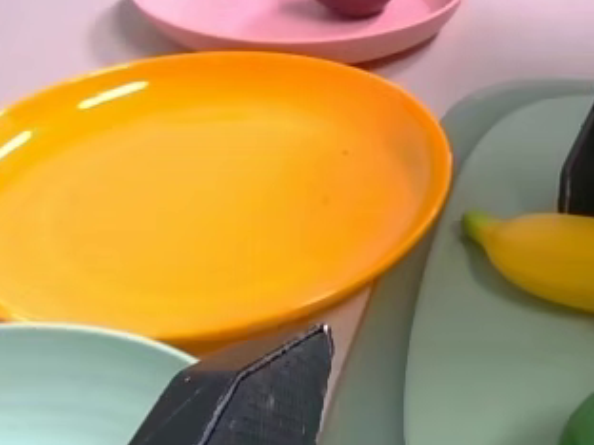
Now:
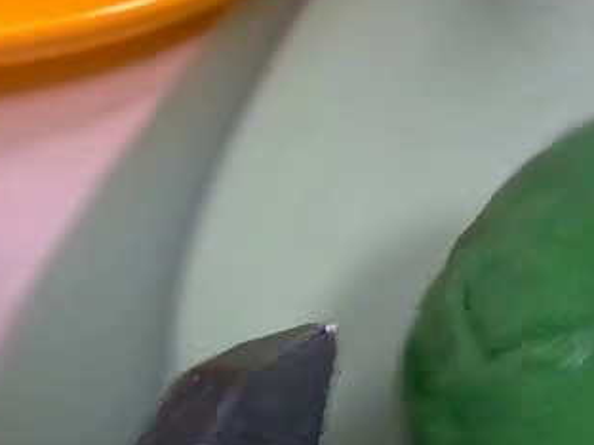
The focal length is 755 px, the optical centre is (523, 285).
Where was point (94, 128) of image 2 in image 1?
hidden
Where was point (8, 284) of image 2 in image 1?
out of view
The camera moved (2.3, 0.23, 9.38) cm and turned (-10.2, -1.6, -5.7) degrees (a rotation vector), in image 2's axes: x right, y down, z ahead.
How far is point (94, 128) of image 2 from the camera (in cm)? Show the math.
Match in image 1: hidden, so can't triangulate
Depth ≈ 15.8 cm
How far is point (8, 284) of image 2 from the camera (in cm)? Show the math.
Match in image 1: out of view, so can't triangulate
Depth ≈ 13.3 cm
